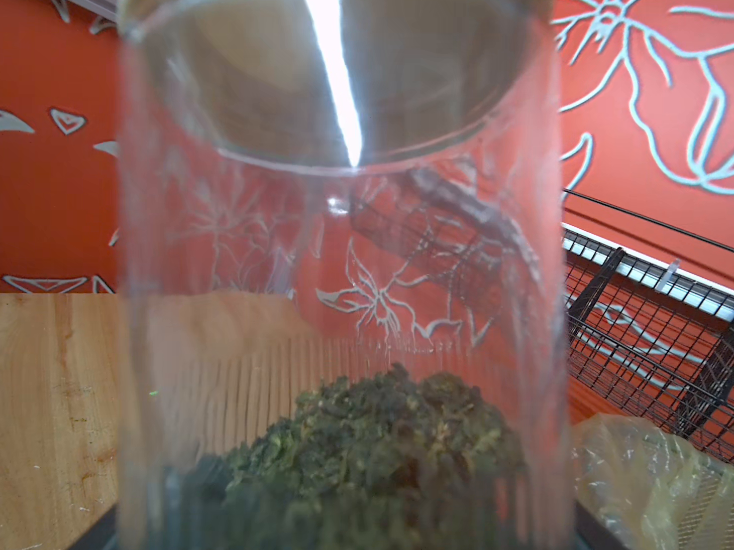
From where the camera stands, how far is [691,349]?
15.88 inches

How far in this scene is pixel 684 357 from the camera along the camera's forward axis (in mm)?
408

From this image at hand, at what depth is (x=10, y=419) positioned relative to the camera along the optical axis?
13.53 inches

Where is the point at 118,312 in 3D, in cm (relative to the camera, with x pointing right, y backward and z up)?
(-42.9, -55.6, -6.0)

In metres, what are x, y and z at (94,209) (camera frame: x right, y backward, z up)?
(-0.474, -0.552, 0.106)

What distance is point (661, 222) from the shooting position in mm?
426

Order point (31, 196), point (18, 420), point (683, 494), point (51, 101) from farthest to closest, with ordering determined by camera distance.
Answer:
1. point (31, 196)
2. point (51, 101)
3. point (18, 420)
4. point (683, 494)

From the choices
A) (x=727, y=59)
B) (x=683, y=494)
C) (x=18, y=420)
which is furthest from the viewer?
(x=727, y=59)

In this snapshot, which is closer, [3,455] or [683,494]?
[683,494]

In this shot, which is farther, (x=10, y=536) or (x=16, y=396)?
(x=16, y=396)

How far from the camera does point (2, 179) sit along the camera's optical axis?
18.10 inches

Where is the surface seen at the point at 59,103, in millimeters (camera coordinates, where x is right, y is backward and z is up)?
(-458, -464, 238)

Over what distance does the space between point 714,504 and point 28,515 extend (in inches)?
21.77

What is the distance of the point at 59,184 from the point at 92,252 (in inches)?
4.84

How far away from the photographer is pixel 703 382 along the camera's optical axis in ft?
1.315

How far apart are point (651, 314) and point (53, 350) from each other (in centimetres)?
77.3

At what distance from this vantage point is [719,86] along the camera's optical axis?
15.51 inches

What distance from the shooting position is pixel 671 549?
0.893ft

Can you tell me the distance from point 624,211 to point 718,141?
110 millimetres

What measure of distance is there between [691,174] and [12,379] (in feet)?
2.712

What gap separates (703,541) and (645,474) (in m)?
0.063

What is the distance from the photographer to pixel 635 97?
0.442 meters

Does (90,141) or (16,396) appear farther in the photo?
(90,141)
